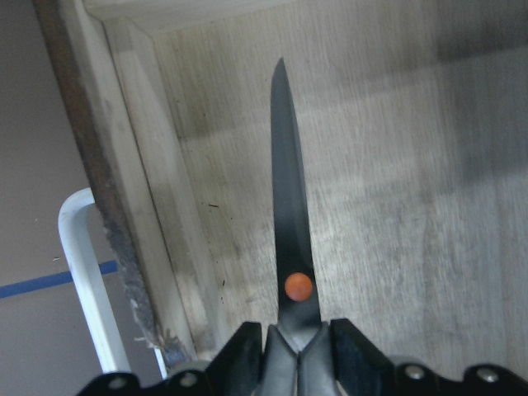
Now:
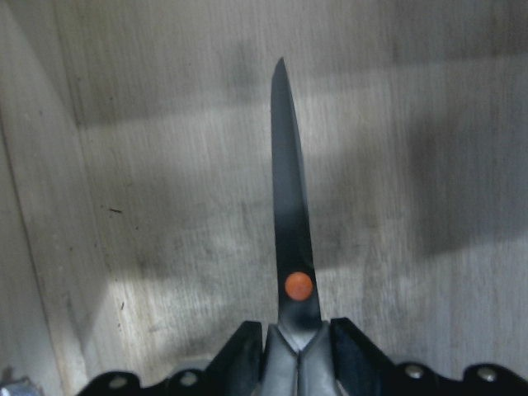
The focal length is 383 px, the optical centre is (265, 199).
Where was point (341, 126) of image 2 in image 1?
[396, 119]
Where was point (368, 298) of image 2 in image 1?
[428, 263]
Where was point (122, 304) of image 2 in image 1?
[223, 281]
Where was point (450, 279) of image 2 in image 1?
[499, 242]
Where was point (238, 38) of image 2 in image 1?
[305, 54]
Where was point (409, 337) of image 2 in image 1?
[465, 294]
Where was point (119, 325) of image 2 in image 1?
[221, 298]
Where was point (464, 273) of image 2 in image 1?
[511, 236]
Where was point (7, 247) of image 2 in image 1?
[154, 240]
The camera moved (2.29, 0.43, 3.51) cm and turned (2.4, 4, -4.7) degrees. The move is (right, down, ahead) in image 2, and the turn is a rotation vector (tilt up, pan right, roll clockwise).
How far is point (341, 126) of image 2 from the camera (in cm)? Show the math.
In image 1: (396, 119)
Lens distortion: small
With the camera's turn undone = (396, 119) rotated by (-2.4, -4, 4.7) degrees = (371, 147)
Shift in x = 371 - 341 = 30 px
Pixels from centre = 371 - 265 = 106 px
Depth = (focal length × move right - pixels from centre × move ahead) / shift = (383 × 2.29 - 106 × 3.51) / 30 = (877.07 - 372.06) / 30 = 505.01 / 30 = 16.8 cm
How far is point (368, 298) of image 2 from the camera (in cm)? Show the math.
In image 1: (428, 263)
Lens distortion: small
With the camera's turn undone = (428, 263) rotated by (-2.4, -4, 4.7) degrees = (392, 290)
Shift in x = 392 - 368 = 24 px
Pixels from centre = 392 - 265 = 127 px
Depth = (focal length × move right - pixels from centre × move ahead) / shift = (383 × 2.29 - 127 × 3.51) / 24 = (877.07 - 445.77) / 24 = 431.3 / 24 = 18.0 cm
